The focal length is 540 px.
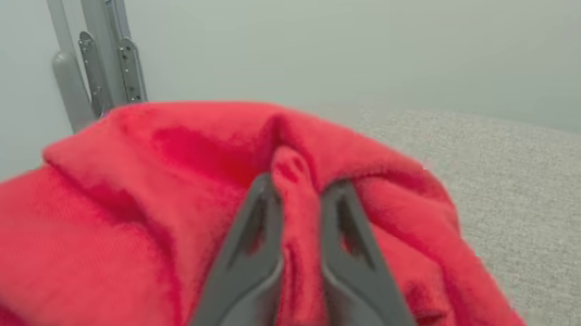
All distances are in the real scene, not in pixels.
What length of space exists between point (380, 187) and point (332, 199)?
1.5 centimetres

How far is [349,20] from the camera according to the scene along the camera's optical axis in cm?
73.9

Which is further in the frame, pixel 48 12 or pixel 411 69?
pixel 48 12

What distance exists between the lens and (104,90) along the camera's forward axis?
1005 mm

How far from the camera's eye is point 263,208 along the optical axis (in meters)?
0.094

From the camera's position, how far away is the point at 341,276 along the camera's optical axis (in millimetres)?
79

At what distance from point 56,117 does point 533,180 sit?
765 millimetres

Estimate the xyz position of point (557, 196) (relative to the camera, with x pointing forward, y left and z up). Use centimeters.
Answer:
(32.1, -16.0, -2.0)

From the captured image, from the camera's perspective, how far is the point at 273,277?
3.17 inches

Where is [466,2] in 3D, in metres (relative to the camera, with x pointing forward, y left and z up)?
(0.659, -0.217, 0.199)

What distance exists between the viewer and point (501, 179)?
0.338m

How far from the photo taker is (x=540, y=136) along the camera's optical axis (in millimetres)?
388

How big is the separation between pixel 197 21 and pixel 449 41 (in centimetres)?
39.7

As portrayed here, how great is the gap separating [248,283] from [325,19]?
714mm

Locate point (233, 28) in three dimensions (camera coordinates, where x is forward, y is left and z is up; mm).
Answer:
(832, 89, 211)

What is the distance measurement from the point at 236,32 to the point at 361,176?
0.760 metres

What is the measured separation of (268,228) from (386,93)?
27.60 inches

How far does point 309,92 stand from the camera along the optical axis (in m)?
0.830

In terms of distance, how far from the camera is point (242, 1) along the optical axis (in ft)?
2.624
